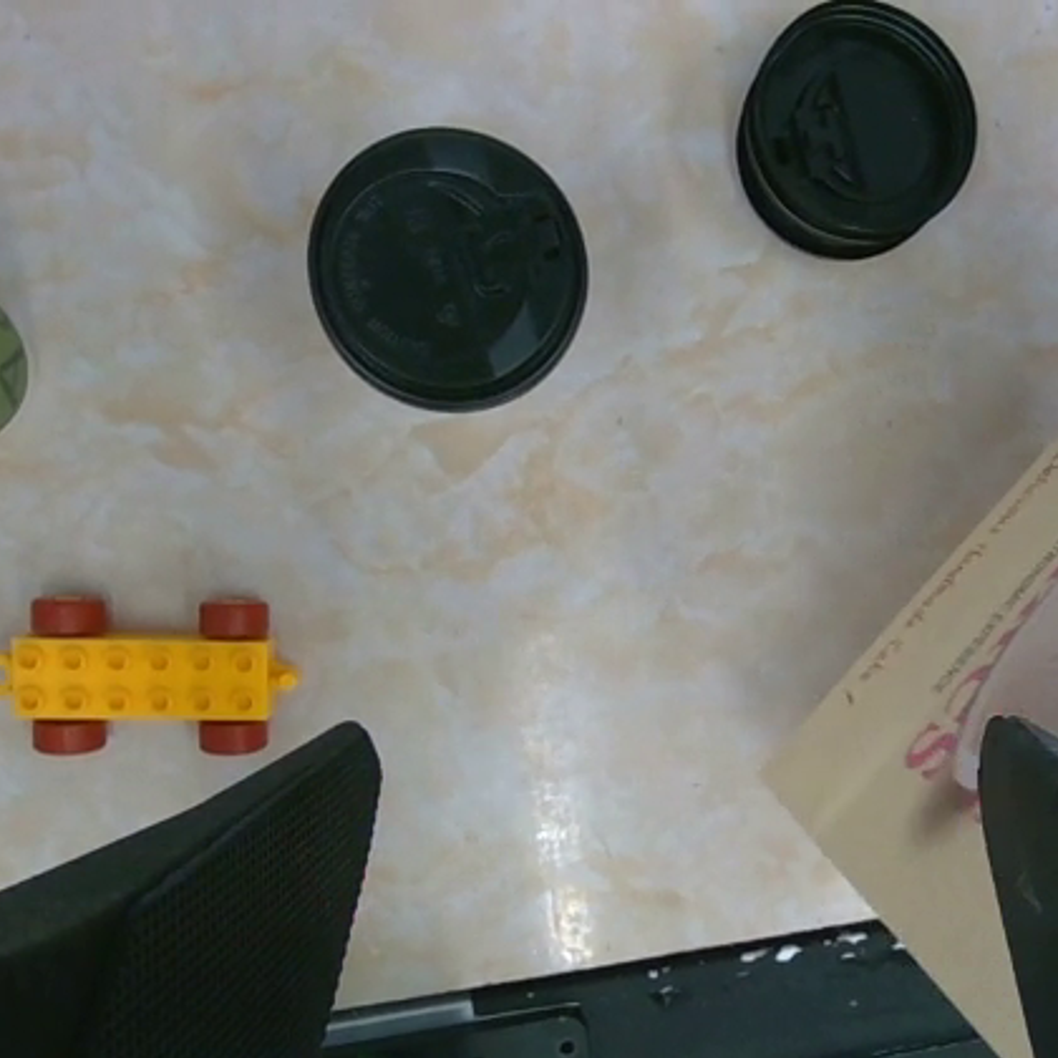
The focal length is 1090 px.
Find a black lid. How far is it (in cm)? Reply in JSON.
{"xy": [449, 250], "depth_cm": 34.5}
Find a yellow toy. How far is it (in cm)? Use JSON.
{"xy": [91, 678], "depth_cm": 42.3}
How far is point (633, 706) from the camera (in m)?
0.489
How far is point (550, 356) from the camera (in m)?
0.361
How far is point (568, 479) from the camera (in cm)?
47.5
